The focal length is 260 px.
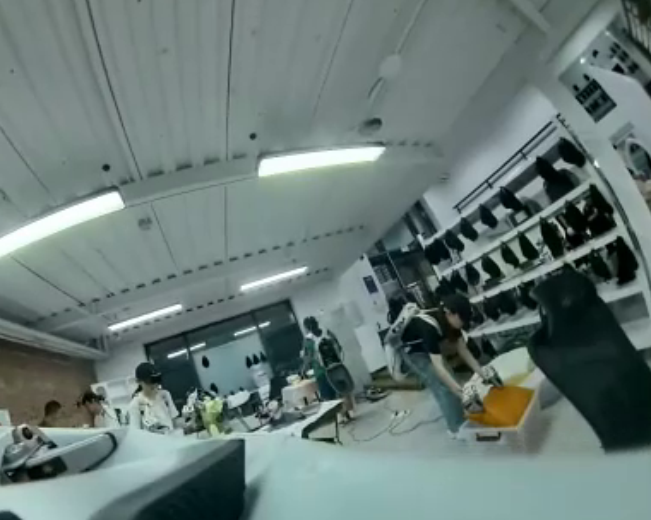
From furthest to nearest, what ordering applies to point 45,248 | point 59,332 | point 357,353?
point 357,353 → point 59,332 → point 45,248

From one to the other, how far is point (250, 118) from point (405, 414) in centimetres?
349.9

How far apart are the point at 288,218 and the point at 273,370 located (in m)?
2.514

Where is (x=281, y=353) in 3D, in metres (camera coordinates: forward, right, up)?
(4.157, -0.713, -1.588)

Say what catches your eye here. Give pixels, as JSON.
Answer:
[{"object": "cloth", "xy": [506, 406]}]

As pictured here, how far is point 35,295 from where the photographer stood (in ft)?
6.171

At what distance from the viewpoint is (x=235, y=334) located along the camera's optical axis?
4089 mm

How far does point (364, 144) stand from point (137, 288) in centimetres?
341.0

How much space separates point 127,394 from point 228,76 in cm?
490.1

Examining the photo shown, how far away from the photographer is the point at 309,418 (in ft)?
6.090

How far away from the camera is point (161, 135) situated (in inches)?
62.27

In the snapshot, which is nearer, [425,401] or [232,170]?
[232,170]

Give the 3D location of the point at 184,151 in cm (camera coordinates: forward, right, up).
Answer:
(180.3, -105.0, 89.9)

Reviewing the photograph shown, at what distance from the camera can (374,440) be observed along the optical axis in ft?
7.910

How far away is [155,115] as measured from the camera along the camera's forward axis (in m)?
1.423

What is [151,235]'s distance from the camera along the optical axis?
238.7 cm

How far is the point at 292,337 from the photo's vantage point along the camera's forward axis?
4.313m

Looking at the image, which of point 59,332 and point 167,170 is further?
point 59,332
